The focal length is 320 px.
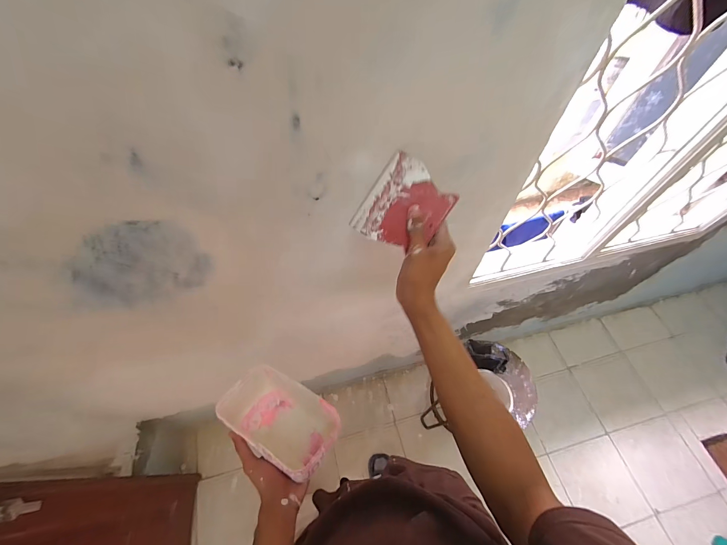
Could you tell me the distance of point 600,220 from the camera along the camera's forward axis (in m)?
0.901

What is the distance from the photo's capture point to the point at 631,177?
0.808 metres

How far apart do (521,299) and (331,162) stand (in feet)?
3.212

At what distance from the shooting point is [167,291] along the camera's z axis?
59.8 centimetres

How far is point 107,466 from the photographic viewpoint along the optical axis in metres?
1.001

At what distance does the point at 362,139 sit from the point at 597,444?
1.667 meters

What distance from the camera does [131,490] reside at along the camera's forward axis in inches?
38.22

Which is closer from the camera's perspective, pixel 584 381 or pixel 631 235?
pixel 631 235

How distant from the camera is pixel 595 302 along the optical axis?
143.6 cm

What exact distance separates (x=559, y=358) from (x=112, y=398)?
5.909ft

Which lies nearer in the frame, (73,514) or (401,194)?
(401,194)

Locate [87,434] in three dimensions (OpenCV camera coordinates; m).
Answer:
(-0.782, 0.460, 0.895)

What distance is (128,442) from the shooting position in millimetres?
1101

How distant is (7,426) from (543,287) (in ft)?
4.986

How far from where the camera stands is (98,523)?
2.744ft

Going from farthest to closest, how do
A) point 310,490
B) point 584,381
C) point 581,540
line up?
point 584,381
point 310,490
point 581,540

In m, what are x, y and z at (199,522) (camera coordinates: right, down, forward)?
(-0.658, 1.005, 1.270)

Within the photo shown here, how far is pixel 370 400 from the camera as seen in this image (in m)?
1.498

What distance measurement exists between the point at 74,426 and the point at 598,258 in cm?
160.6

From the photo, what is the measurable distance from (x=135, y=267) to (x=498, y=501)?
0.609m

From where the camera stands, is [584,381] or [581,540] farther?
[584,381]

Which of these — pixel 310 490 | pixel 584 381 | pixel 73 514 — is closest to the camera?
pixel 73 514

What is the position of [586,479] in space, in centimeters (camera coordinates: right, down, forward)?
(92.0, 85.6, 130.4)
